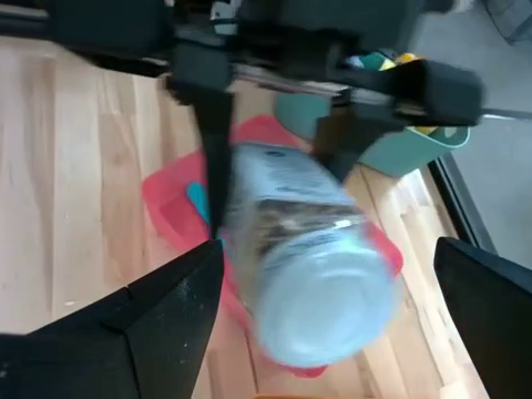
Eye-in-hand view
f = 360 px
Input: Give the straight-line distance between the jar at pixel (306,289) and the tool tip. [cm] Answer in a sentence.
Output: Measured at the fingertips, my distance to the jar at pixel (306,289) is 1.4 centimeters.
